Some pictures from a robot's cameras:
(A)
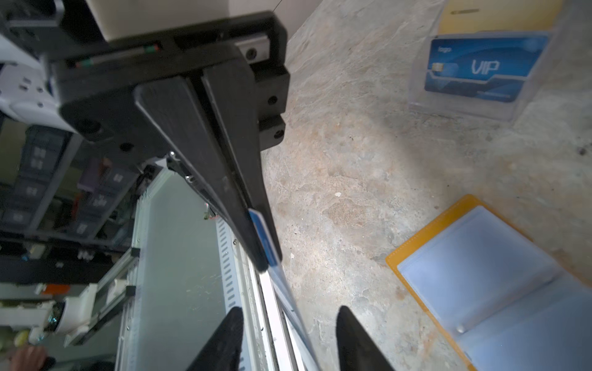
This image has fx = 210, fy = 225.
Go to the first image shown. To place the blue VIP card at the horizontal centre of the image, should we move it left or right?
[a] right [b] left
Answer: b
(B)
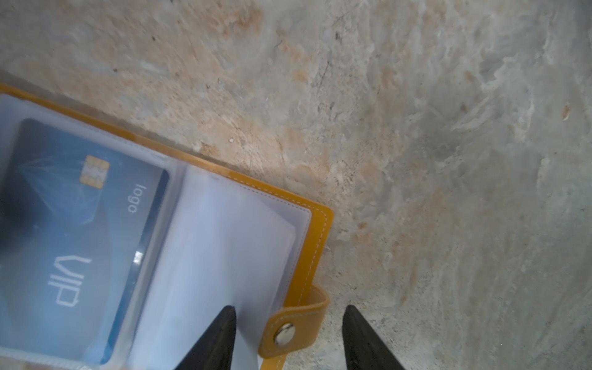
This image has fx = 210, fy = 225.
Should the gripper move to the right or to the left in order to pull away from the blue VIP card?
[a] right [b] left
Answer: a
